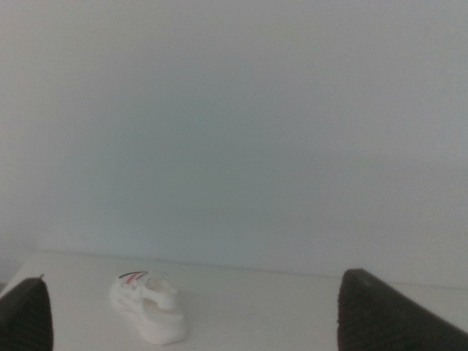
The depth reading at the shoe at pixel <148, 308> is 51.5 cm.
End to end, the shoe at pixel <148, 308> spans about 10.1 cm.
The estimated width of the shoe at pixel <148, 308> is 5.8 cm.
